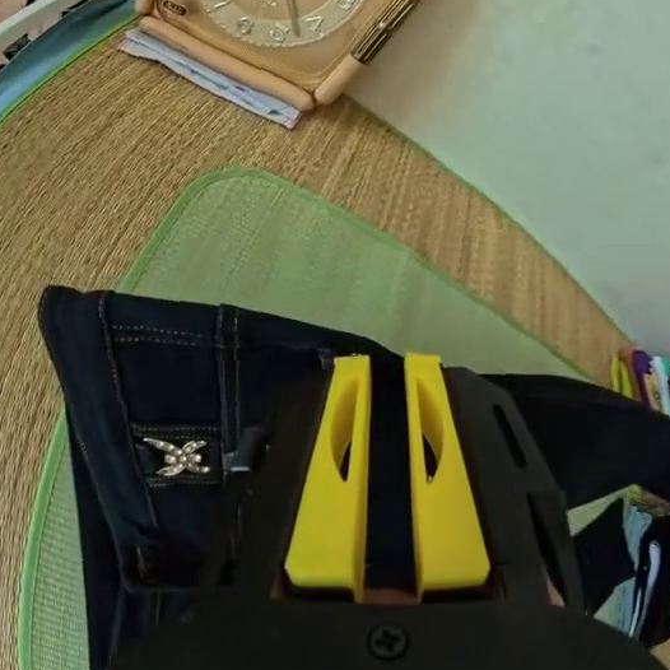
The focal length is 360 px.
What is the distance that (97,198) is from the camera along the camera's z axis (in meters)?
0.353

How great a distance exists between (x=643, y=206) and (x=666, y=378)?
463 millimetres

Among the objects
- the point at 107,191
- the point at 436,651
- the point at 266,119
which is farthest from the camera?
the point at 266,119

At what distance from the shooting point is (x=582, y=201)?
2.075 ft

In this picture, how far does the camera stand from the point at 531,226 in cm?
74.3

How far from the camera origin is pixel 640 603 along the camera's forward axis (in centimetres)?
49.5

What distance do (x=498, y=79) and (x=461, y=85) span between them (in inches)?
2.60

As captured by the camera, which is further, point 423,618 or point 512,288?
point 512,288

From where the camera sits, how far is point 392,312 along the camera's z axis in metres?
0.493

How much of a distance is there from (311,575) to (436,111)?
0.730 metres

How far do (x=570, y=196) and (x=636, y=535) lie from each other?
86.4 cm

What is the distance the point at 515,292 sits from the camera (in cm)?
65.1

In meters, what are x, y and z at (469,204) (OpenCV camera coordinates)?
(0.263, -0.269, 0.666)

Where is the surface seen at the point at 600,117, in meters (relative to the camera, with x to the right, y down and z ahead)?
(0.457, -0.413, 0.466)

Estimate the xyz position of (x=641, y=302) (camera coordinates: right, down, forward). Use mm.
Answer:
(884, -120, 797)

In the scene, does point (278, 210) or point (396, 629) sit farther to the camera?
point (278, 210)

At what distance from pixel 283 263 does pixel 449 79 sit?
0.451 meters

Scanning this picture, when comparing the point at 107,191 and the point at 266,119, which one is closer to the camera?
the point at 107,191

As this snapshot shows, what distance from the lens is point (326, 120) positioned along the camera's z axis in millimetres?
554

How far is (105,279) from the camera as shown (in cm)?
33.4

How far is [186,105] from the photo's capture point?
44.4cm

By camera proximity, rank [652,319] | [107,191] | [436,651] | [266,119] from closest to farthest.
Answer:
1. [436,651]
2. [107,191]
3. [266,119]
4. [652,319]

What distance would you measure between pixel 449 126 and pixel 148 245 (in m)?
0.566
